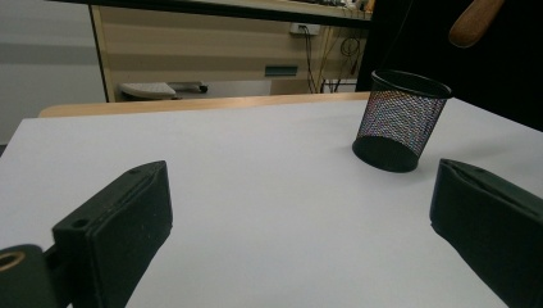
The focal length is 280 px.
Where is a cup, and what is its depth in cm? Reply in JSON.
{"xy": [410, 96], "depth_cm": 28.5}
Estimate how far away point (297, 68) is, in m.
1.628
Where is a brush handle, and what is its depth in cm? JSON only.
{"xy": [474, 22], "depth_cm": 28.4}
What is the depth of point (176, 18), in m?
1.230
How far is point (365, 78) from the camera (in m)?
1.573
